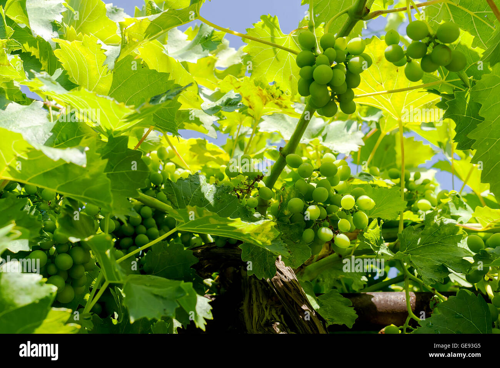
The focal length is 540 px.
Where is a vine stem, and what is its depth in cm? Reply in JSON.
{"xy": [406, 88], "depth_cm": 40.3}
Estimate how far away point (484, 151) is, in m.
0.390
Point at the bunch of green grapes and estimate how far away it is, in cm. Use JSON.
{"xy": [58, 248], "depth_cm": 35.7}
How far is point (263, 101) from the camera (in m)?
0.479
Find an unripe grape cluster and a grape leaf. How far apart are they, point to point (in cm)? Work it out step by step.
Unripe grape cluster: pixel (325, 203), depth ≈ 41.9 cm
Grape leaf: pixel (272, 55), depth ≈ 48.0 cm
Difference across the image ≈ 13.4 cm
Depth difference = 48.0 - 41.9 = 6.1 cm
Total distance = √(difference across the image² + depth difference²) = √(13.4² + 6.1²) = 14.7 cm
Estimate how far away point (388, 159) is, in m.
0.617
